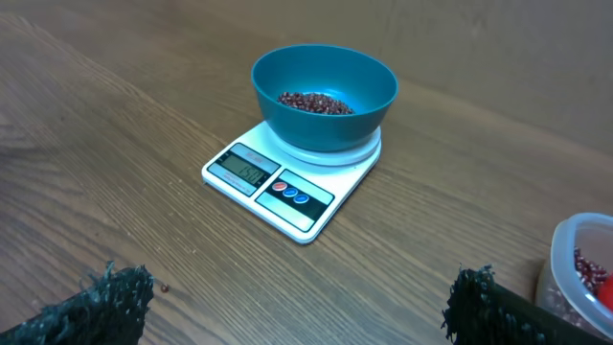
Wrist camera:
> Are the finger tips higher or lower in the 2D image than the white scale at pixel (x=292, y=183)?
lower
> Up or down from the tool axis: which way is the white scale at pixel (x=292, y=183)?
down
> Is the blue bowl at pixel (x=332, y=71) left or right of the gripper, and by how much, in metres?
right 0.037 m
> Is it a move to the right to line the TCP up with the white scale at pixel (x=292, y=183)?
nope
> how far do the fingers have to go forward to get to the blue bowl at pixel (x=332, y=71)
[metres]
0.374 m
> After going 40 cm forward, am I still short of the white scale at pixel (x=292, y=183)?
nope
